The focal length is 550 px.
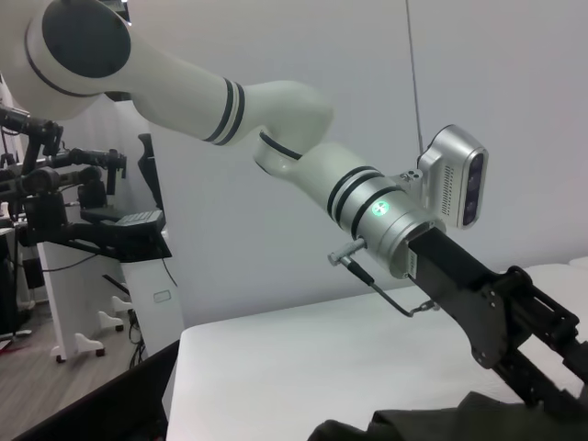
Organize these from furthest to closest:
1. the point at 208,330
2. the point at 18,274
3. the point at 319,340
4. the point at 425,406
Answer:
the point at 18,274, the point at 208,330, the point at 319,340, the point at 425,406

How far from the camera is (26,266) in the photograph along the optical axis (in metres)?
4.443

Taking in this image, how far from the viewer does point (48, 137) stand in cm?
144.5

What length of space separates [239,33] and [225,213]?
257mm

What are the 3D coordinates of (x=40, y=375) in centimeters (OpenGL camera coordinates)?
(-131.5, -77.9, -286.3)

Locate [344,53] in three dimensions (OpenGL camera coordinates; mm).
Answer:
(65, 246, -813)

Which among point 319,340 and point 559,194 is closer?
point 319,340

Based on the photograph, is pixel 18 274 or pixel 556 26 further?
pixel 18 274

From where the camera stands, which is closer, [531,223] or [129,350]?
[531,223]

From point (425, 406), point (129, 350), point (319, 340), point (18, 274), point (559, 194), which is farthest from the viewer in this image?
point (18, 274)

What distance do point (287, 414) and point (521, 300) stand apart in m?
0.238

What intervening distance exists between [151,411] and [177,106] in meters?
0.470

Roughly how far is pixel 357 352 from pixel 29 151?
1175 mm

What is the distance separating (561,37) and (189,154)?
0.582m

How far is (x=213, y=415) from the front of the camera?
0.517 m

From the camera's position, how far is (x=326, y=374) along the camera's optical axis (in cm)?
57.5

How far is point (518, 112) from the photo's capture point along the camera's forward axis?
2.805 ft

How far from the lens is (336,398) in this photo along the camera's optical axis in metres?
0.517

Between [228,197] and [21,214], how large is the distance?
0.889 m

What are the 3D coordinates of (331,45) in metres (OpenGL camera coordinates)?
(0.046, 0.256, -0.809)

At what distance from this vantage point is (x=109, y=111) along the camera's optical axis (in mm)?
3327

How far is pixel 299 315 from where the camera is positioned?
78.3 centimetres

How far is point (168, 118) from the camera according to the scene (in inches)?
18.00
